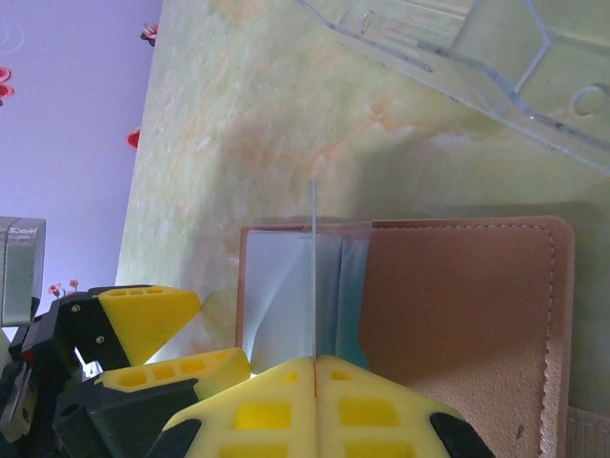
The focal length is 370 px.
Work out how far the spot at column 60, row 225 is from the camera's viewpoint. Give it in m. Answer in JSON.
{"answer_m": 0.573}
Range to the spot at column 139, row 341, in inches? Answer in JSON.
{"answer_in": 9.7}
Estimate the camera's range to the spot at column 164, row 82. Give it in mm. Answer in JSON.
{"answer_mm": 456}
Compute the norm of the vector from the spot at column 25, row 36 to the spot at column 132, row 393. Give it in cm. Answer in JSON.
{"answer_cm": 61.3}
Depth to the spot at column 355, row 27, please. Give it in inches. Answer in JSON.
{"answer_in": 6.4}
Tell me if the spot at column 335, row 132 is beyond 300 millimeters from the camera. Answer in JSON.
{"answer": false}
